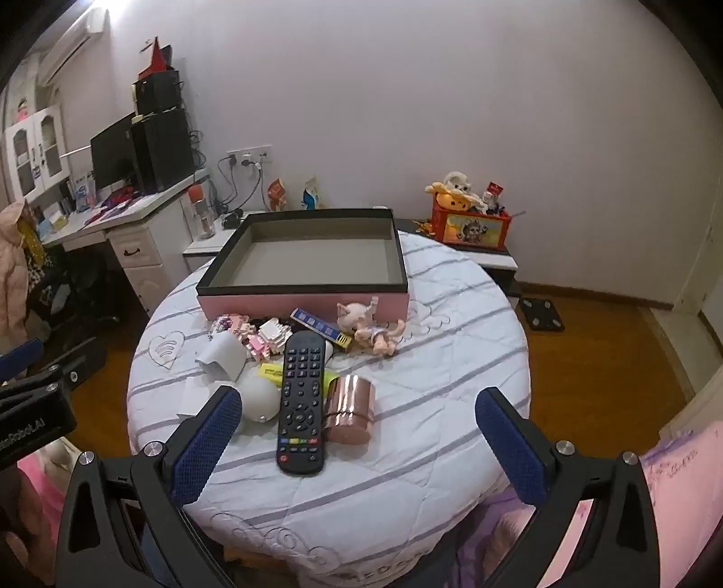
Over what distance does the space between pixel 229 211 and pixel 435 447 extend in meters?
1.478

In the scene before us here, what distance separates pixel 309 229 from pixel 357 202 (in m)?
0.853

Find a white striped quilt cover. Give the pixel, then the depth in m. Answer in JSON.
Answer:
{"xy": [444, 344], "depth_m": 0.322}

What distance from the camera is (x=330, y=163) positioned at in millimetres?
1194

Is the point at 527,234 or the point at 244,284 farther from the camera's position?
the point at 527,234

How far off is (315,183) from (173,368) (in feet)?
3.674

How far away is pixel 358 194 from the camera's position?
1.281 meters

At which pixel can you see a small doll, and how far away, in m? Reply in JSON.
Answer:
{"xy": [376, 328], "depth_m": 0.306}

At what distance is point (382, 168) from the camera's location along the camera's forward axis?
3.913 feet

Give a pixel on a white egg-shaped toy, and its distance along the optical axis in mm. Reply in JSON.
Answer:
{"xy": [260, 399], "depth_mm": 234}

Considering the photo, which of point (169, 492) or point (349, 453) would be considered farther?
point (349, 453)

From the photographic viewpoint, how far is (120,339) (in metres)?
1.216

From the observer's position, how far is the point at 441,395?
0.267 metres

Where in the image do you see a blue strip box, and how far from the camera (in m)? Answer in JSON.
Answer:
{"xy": [317, 325], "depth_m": 0.320}

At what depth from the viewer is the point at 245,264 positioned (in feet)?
1.519

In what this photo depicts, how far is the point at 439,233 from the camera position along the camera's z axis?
112.7cm

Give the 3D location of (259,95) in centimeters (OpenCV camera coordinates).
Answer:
(-45.4, -91.5, 97.8)

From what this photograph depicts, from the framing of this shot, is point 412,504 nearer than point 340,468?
Yes

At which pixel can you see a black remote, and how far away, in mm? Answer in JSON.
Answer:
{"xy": [302, 399], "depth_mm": 248}

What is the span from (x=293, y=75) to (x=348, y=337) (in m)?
1.212

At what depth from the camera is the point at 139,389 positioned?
0.846ft

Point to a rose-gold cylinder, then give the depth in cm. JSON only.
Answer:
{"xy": [351, 408], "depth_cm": 22.5}

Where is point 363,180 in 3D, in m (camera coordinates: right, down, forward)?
(0.009, -0.529, 1.237)
